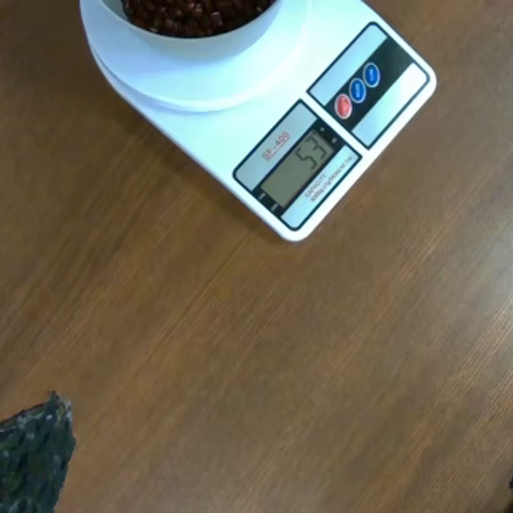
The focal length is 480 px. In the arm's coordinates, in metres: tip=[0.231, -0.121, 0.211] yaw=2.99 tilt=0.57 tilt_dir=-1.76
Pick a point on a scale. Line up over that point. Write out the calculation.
Scale: pixel (283, 98)
Where the gripper would land: (292, 354)
Error right in the image ≈ -0.008 m
Error up in the image ≈ 0.164 m
Image right, in the arm's axes = (cos(yaw), sin(yaw)) = (cos(2.99), sin(2.99)) = (-0.989, 0.151)
Image up, in the arm's axes = (-sin(yaw), cos(yaw)) = (-0.151, -0.989)
Move = error right × image right + error up × image up = -0.008 × (-0.989, 0.151) + 0.164 × (-0.151, -0.989) = (-0.017, -0.163) m
Goal = tip + move = (0.231, -0.121) + (-0.017, -0.163) = (0.214, -0.284) m
Distance to move = √((-0.017)² + (-0.163)²) = 0.164 m
Lined up before moving (within 0.02 m)? 0.164 ≥ 0.02, so no
